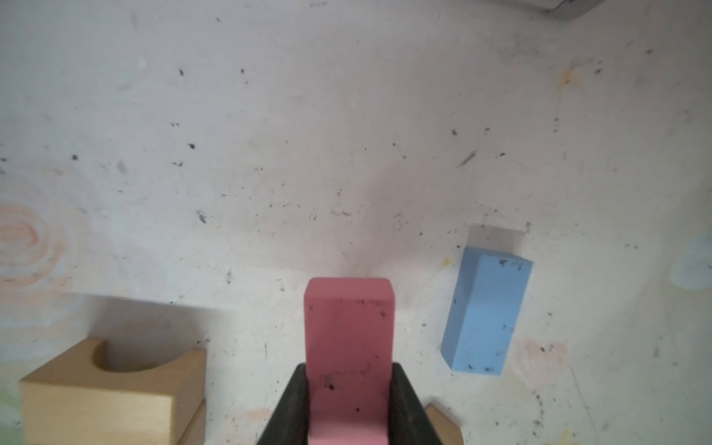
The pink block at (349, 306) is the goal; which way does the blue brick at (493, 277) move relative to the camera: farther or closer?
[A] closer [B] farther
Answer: A
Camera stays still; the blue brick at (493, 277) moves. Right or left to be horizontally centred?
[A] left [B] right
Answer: A
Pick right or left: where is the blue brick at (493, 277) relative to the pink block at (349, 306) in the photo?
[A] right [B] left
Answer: A
